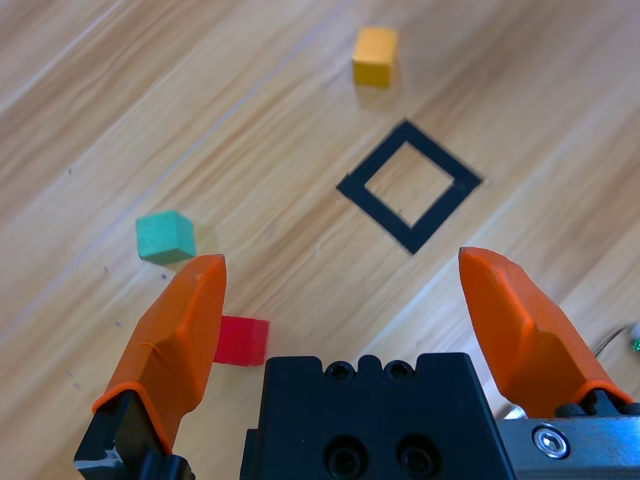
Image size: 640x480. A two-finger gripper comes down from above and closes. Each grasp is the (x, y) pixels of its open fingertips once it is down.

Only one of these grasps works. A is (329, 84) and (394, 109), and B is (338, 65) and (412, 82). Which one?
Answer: B

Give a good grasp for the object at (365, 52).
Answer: [[349, 62], [406, 68]]

